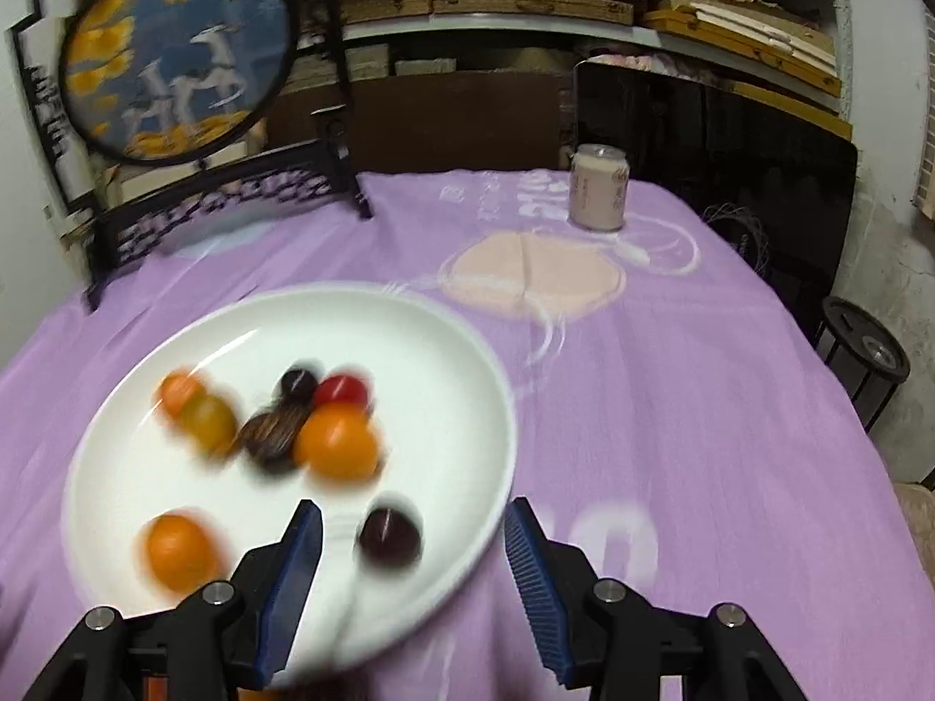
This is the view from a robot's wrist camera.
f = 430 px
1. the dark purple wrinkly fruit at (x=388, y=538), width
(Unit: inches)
About 1 in
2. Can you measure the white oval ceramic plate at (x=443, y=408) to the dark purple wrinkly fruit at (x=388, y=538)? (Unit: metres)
About 0.09 m
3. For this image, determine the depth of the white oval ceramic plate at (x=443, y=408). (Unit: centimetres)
About 24 cm
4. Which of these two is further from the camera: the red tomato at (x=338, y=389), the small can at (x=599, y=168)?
The small can
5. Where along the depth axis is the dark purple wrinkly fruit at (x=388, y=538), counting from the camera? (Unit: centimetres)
About 17 cm
